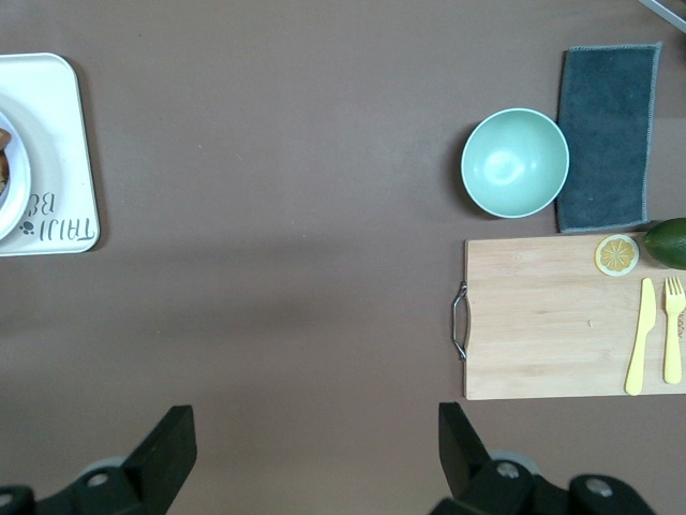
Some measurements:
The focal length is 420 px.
The camera is separated from the spot at x=229, y=449 by 640 millimeters.
Measured from the camera, the spot at x=368, y=78 is 548 millimeters away.
The z-distance from the camera to the spot at x=112, y=205 is 583 millimeters.
The z-distance from the camera to the spot at x=83, y=370 is 624 millimeters.
In camera coordinates, the spot at x=69, y=100 has a depth of 558 millimeters.
From the lens, the spot at x=377, y=280 is about 592 millimeters away.
Along the camera's viewing axis, the spot at x=628, y=313 is 582 millimeters out.
